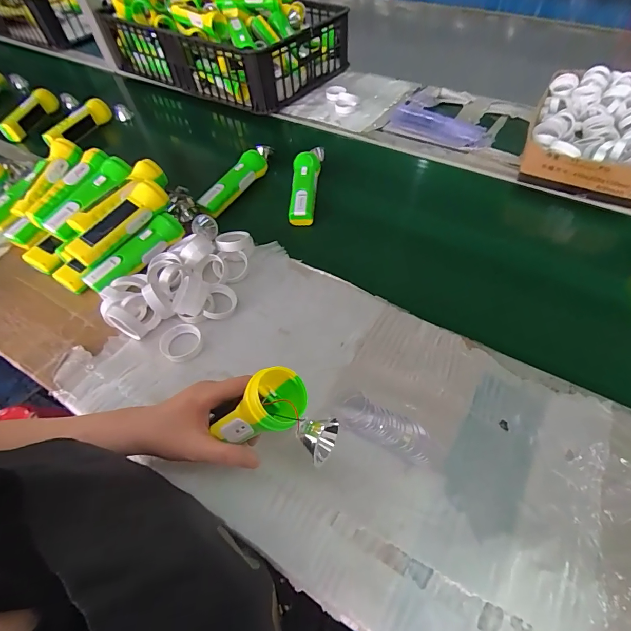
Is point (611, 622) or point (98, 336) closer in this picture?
point (611, 622)

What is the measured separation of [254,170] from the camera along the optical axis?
2.166 feet

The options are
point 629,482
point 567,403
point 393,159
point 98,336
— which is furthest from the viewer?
point 393,159

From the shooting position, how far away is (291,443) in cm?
40.6

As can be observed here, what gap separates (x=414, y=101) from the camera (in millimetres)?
806

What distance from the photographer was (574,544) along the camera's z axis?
0.325 meters

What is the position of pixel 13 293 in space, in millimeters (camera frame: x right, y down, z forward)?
(-413, -30, 534)

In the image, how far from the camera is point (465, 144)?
68.5 centimetres

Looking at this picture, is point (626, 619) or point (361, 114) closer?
point (626, 619)

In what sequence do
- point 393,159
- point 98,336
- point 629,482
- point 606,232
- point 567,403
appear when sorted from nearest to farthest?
1. point 629,482
2. point 567,403
3. point 98,336
4. point 606,232
5. point 393,159

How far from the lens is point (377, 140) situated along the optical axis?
745mm

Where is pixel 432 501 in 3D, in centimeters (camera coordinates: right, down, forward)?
(12.3, 19.3, 36.2)

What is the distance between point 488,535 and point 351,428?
0.560ft

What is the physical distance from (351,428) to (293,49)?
73.9 cm

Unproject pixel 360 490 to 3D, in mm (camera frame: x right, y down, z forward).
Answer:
(49, 185, 375)

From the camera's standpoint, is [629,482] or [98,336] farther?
[98,336]

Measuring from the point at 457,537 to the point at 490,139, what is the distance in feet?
2.253

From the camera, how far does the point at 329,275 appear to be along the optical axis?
54.9cm

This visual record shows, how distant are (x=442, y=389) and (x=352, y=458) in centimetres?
13.7

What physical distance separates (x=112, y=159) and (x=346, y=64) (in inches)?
24.94

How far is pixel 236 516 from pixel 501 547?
0.866 feet

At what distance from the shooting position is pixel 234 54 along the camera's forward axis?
66.6 cm

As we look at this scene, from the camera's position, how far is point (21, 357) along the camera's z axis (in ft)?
1.582
